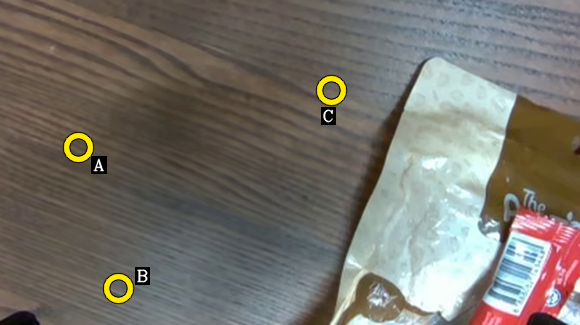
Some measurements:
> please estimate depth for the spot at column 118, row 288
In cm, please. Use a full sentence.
The distance between the lens and the spot at column 118, row 288 is 23.6cm.
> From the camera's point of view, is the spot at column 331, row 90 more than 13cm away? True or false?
True.
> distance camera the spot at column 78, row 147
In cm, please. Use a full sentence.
From the look of it, the spot at column 78, row 147 is 21.9cm from the camera.
